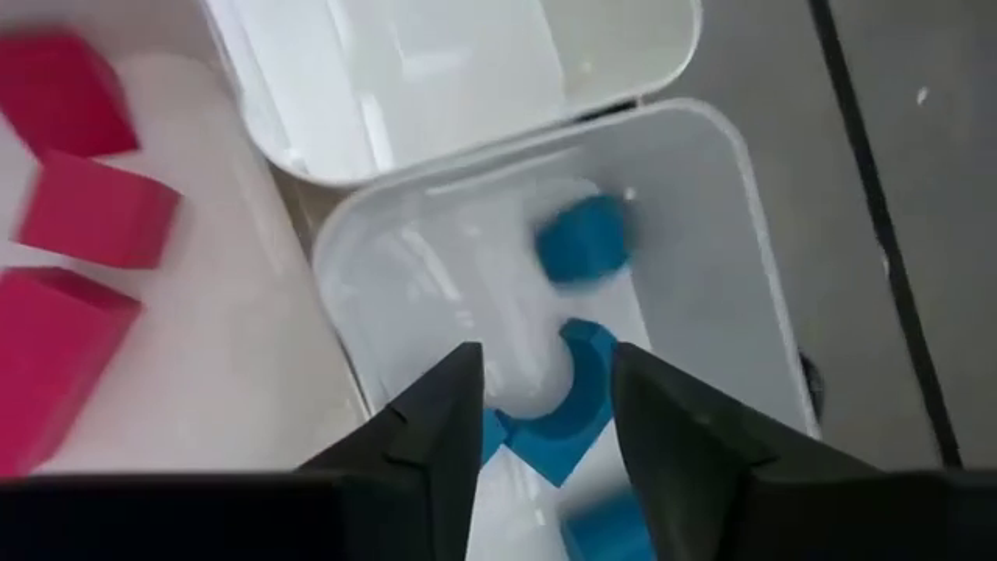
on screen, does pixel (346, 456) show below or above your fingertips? In the photo, pixel (346, 456) is below the fingertips.
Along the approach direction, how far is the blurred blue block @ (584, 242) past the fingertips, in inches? 4.5 in ahead.
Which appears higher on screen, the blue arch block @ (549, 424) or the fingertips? The fingertips are higher in the image.
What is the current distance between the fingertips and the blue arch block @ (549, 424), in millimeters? Roughly 117 mm.
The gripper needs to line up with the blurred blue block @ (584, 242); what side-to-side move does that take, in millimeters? From here, 26 mm to the right.
